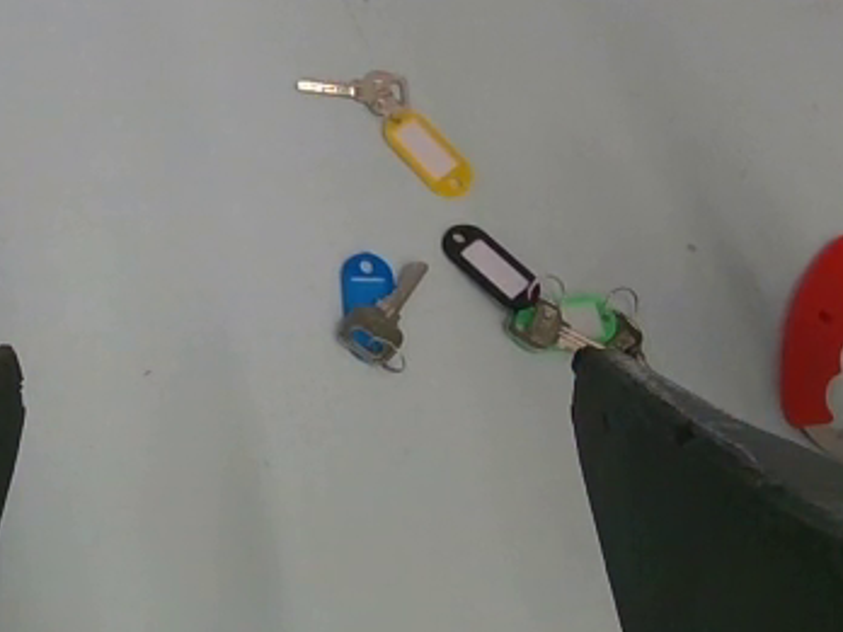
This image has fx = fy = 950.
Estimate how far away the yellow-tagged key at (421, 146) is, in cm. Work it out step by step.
True size ~ 4.7 cm
Edge pixels: (392, 117), (465, 190)
Size in the image = sqrt((465 - 392)**2 + (190 - 117)**2) = 103 px
Distance = focal length * true size / size in the image = 950 * 4.7 / 103 = 43.3 cm
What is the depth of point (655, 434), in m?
0.118
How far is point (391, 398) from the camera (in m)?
0.371
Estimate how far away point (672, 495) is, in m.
0.111
